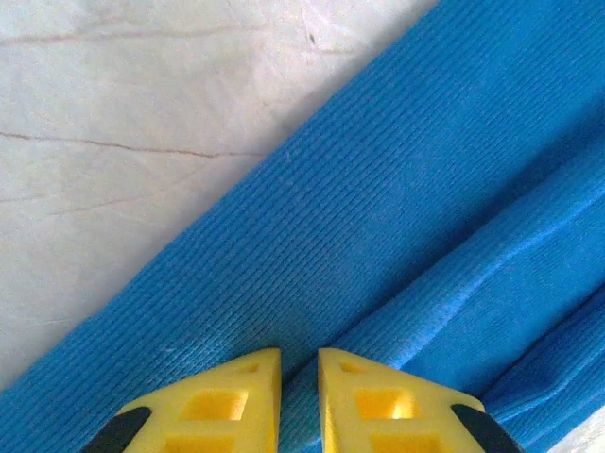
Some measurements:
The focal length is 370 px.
<question>depth of the surface at (x=29, y=187)
Give it in cm. Digits only.</question>
<answer>7.5</answer>
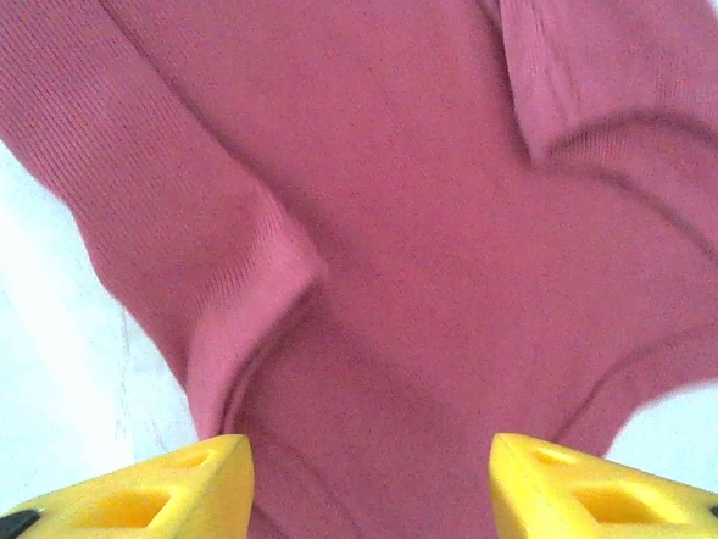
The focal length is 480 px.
<question>depth of the surface at (x=40, y=410)
Give it in cm. Digits only.</question>
<answer>15.4</answer>
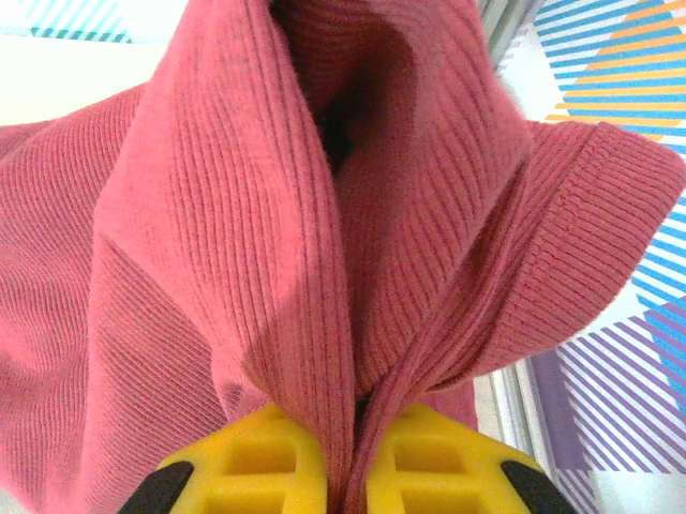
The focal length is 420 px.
<question>depth of the surface at (x=670, y=341)
Give it in cm. Digits only.</question>
<answer>23.6</answer>
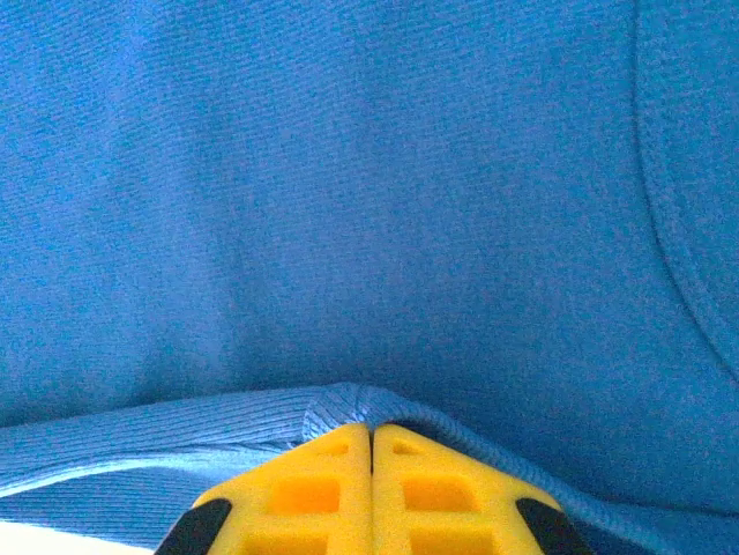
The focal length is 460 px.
<question>depth of the surface at (x=543, y=300)
Give it in cm. Digits only.</question>
<answer>10.8</answer>
